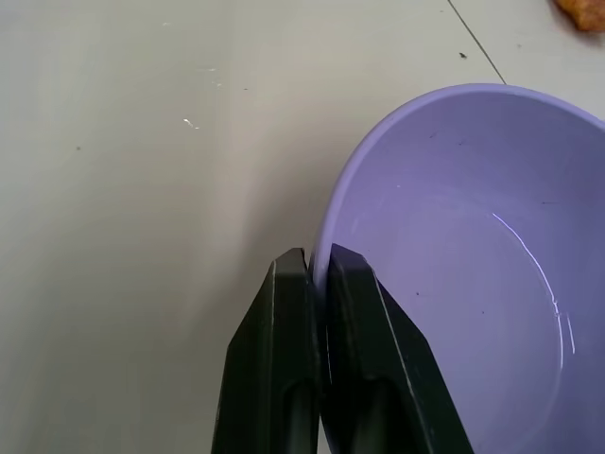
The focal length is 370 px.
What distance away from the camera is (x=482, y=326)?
139mm

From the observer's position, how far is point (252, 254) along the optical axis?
149 mm

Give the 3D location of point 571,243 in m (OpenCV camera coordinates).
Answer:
(0.108, 0.007, 0.145)

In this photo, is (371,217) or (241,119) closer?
(371,217)

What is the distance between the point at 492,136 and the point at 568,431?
113mm

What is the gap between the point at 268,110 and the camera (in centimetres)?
17.4

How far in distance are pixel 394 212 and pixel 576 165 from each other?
0.223ft

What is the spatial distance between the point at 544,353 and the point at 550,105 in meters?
0.094

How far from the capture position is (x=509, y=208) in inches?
5.73

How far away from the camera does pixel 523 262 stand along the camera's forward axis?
0.148 meters

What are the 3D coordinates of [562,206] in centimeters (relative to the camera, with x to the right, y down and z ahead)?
(10.3, -0.8, 14.3)

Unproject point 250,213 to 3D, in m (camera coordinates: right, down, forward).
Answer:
(-0.020, -0.006, 0.154)

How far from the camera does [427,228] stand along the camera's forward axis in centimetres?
13.6

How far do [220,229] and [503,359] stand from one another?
0.119 metres

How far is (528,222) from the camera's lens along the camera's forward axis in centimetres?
14.7

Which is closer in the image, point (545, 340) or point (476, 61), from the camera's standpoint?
point (545, 340)

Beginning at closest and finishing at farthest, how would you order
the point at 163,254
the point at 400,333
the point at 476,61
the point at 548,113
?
the point at 400,333 → the point at 548,113 → the point at 163,254 → the point at 476,61

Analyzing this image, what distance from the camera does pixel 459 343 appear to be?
0.445 feet

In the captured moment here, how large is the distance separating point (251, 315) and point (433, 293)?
88mm

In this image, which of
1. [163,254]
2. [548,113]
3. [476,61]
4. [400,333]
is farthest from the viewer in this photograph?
[476,61]

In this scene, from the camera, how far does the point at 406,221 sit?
0.132 m

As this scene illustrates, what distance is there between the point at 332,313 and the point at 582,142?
110 millimetres

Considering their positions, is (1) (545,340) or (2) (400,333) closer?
(2) (400,333)
